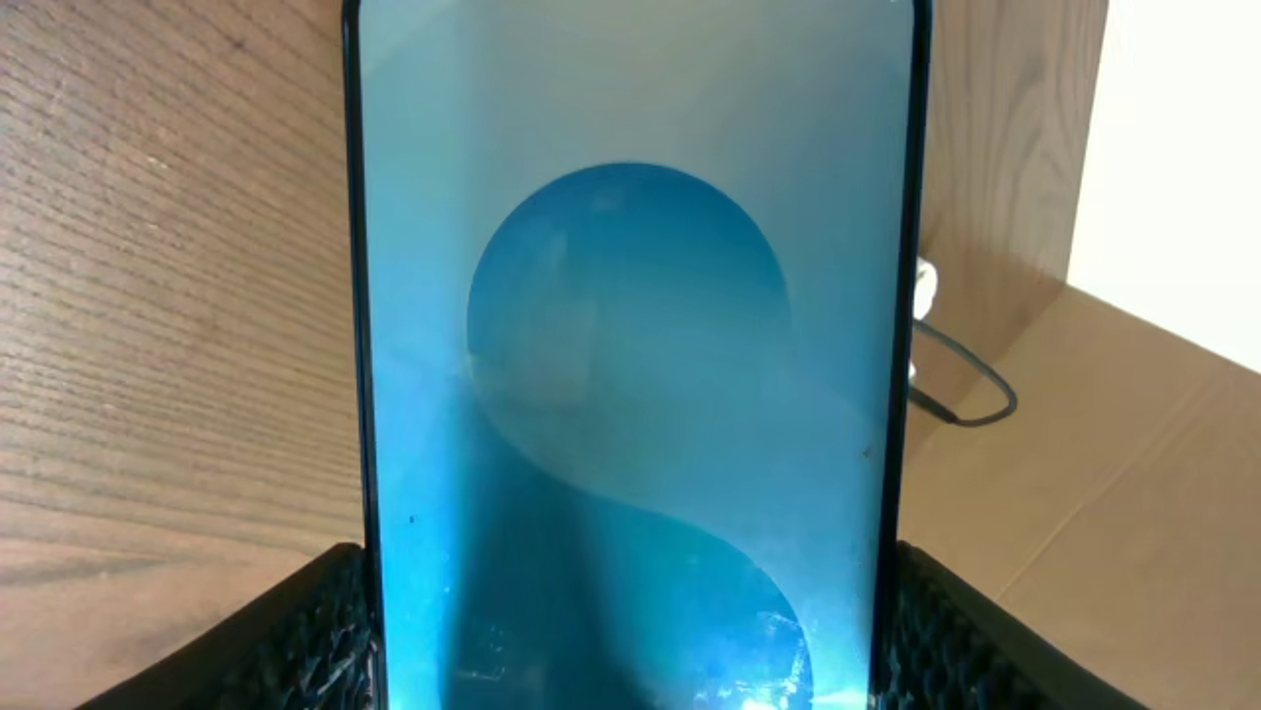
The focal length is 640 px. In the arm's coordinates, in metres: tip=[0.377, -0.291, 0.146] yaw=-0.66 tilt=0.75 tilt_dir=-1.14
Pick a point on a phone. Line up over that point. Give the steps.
Phone: at (637, 160)
Spot straight below the gripper: (629, 582)
Offset right in the image ≈ 0.019 m
Offset up in the image ≈ 0.053 m
Image right, in the arm's axes = (cos(yaw), sin(yaw)) = (cos(-0.66), sin(-0.66)) = (0.790, -0.613)
Image up, in the arm's axes = (-sin(yaw), cos(yaw)) = (0.613, 0.790)
Move = offset right × image right + offset up × image up = 0.019 × (0.790, -0.613) + 0.053 × (0.613, 0.790) = (0.047, 0.030) m
Goal = tip + move = (0.377, -0.291) + (0.047, 0.030) = (0.424, -0.261) m
Distance to move = √(0.047² + 0.030²) = 0.056 m
Lined up to begin with (within 0.02 m)? 0.056 ≥ 0.02, so no
